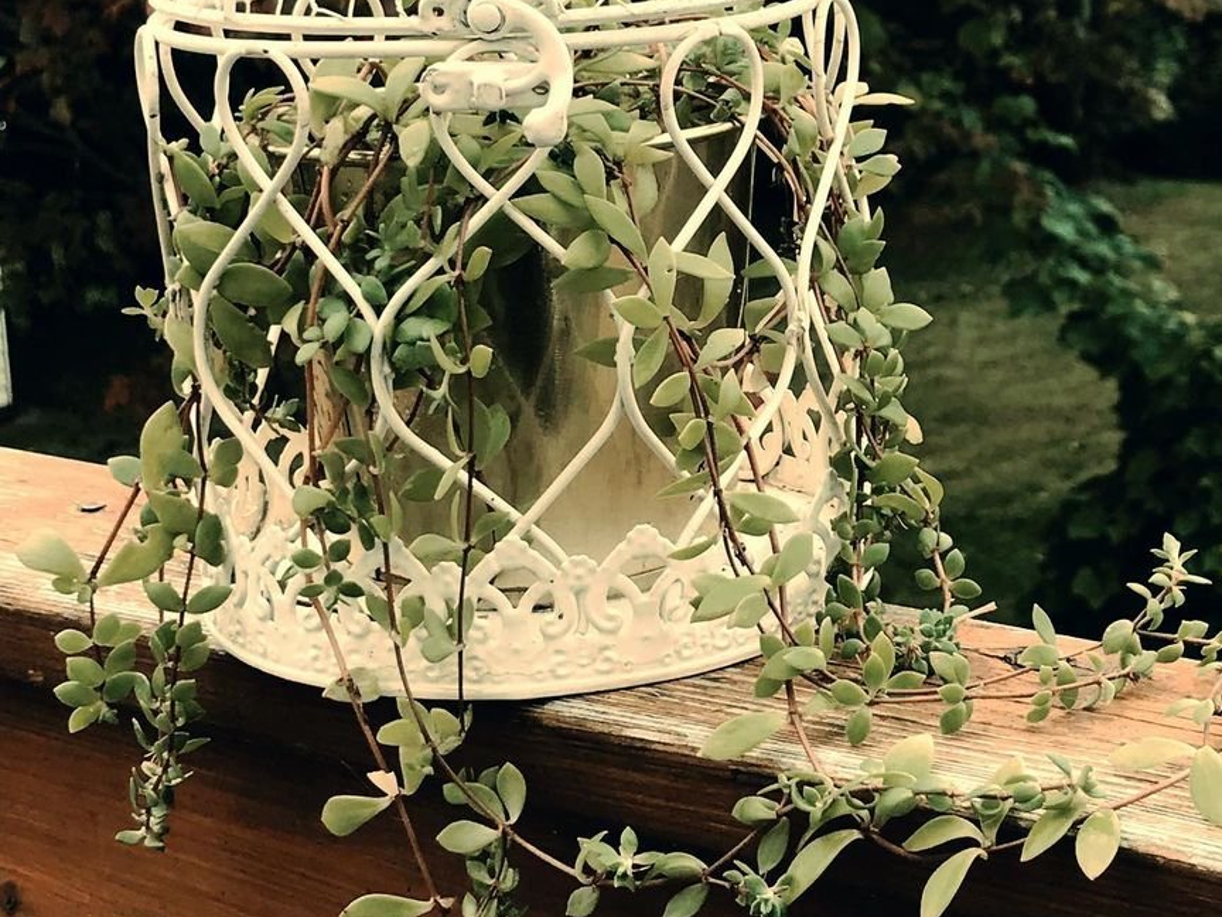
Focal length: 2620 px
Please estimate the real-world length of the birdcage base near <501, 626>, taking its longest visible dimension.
Approx. 13.0 cm
